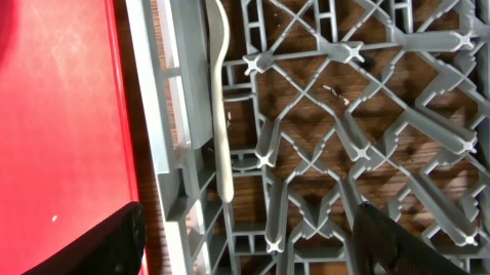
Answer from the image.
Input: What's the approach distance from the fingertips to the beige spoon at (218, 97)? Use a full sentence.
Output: Depth-wise, along the approach, the beige spoon at (218, 97) lies in front of the fingers by 15.8 cm.
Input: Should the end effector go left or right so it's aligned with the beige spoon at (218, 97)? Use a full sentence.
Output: To grasp the beige spoon at (218, 97), the jaws have to slide left.
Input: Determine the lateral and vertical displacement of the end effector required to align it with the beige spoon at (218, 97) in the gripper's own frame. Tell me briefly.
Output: It's 2.4 cm to the left and 3.4 cm down.
